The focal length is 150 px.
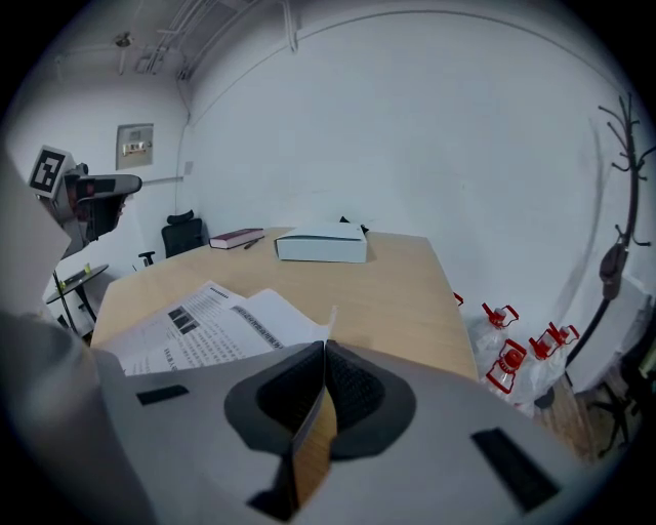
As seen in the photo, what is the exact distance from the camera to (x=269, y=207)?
1.03 metres

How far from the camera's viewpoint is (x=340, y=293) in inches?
10.37

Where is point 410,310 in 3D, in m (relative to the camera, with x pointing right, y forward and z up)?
(0.127, 0.212, -0.067)

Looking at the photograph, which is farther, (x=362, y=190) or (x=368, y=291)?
(x=362, y=190)

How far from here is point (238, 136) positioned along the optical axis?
915 mm

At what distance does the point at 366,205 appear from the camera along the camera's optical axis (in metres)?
0.74

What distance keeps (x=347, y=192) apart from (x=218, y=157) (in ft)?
4.27

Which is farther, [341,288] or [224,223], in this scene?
[224,223]

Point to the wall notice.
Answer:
(134, 147)

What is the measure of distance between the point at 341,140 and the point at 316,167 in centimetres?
19.8

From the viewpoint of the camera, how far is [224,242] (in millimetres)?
568

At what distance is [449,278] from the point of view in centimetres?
66.2

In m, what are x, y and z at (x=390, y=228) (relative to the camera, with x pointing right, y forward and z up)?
(0.318, 0.727, 0.187)

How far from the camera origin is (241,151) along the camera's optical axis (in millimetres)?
951

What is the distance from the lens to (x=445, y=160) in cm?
49.2

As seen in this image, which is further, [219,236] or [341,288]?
[219,236]

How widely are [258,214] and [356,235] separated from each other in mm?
950

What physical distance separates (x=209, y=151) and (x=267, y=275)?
5.694 feet
